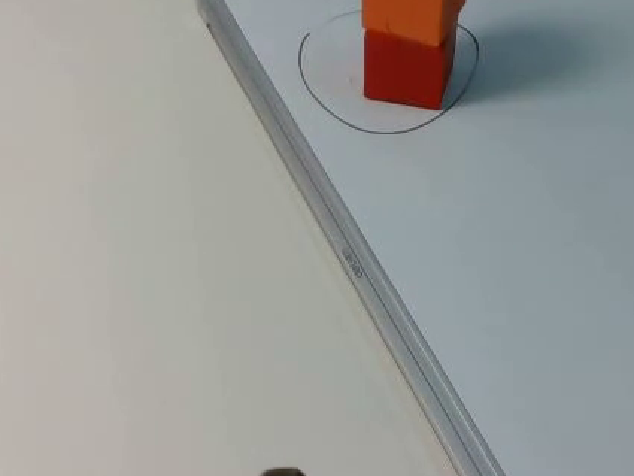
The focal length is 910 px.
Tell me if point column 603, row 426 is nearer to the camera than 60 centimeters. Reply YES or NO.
YES
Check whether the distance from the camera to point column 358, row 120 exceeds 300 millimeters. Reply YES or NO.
YES
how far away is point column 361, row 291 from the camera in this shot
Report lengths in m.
0.494 meters
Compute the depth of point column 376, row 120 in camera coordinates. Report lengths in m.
0.585 meters
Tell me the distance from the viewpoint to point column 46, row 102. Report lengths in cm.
61.3 centimeters
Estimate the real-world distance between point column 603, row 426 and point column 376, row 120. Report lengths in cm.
24.6 centimeters
